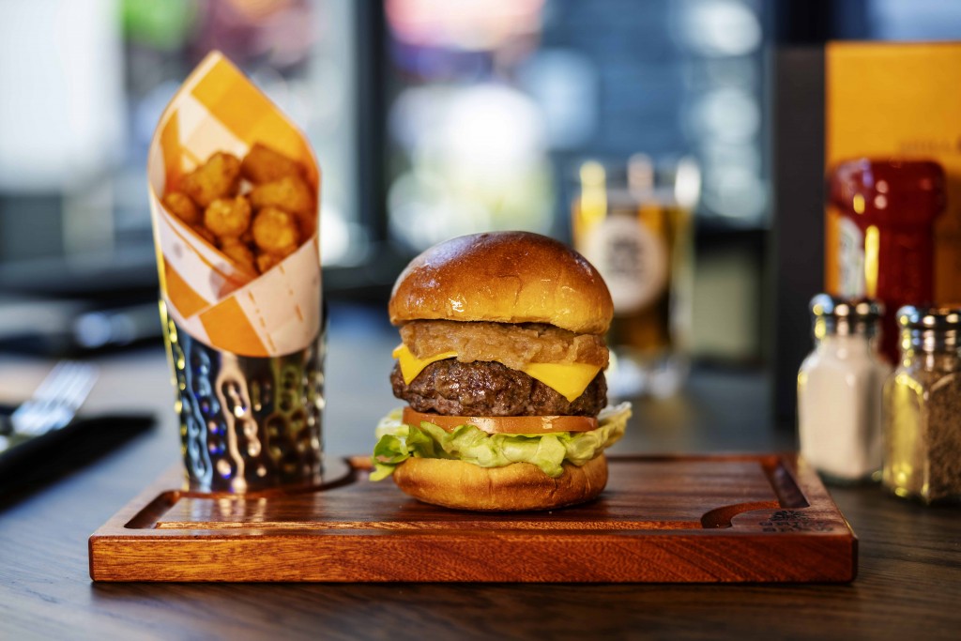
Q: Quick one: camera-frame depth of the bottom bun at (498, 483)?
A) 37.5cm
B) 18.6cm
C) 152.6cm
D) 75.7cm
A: D) 75.7cm
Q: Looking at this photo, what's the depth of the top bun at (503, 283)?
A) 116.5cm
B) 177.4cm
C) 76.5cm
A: C) 76.5cm
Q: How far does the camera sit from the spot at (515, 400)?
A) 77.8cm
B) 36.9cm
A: A) 77.8cm
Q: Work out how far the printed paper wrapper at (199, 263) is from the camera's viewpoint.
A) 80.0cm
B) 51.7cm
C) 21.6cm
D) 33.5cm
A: A) 80.0cm
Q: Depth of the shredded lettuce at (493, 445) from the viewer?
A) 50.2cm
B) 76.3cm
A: B) 76.3cm
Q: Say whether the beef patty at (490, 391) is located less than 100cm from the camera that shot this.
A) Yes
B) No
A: A) Yes
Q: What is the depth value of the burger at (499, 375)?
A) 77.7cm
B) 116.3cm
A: A) 77.7cm
